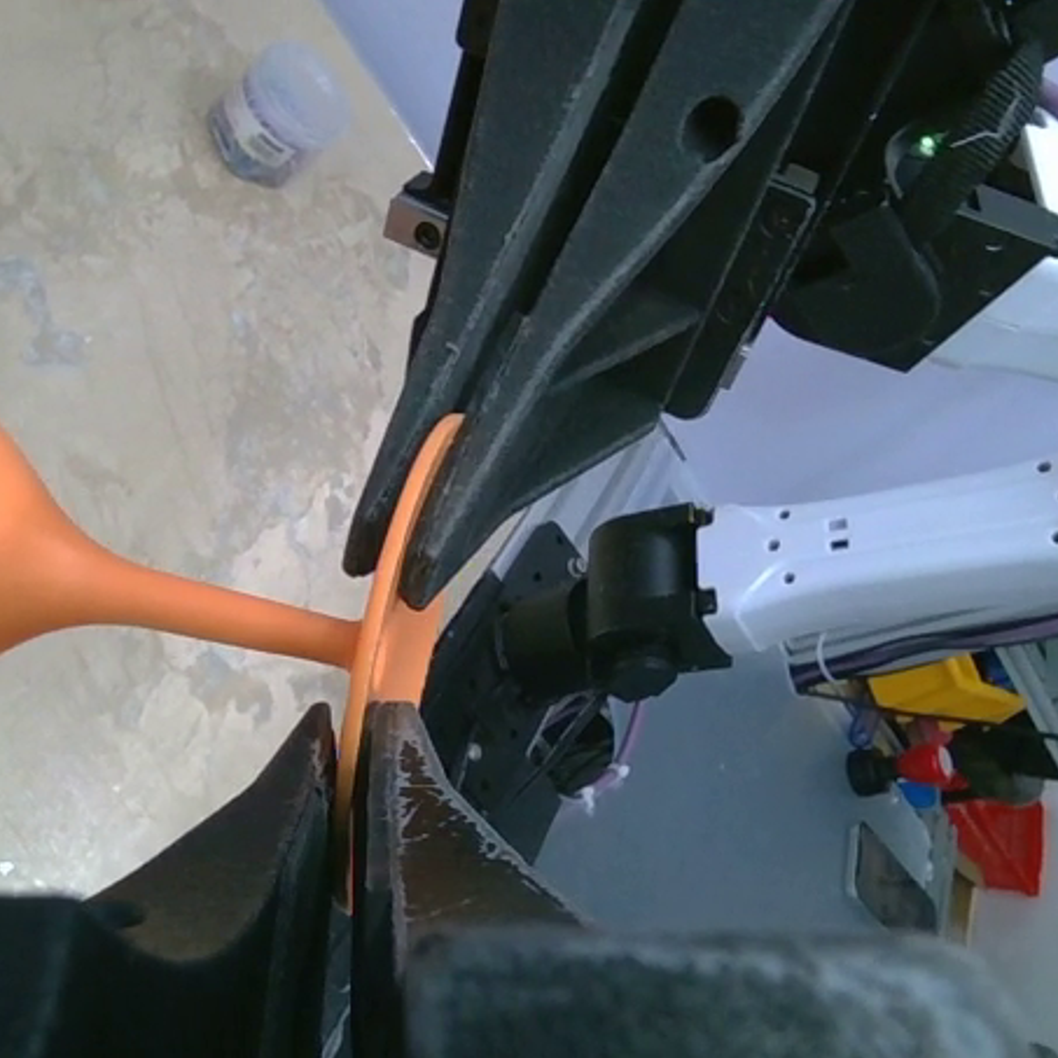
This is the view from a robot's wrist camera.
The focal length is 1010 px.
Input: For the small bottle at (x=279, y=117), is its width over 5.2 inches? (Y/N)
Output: N
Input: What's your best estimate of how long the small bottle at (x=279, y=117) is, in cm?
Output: 7.8
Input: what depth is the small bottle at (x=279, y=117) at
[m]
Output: 0.543
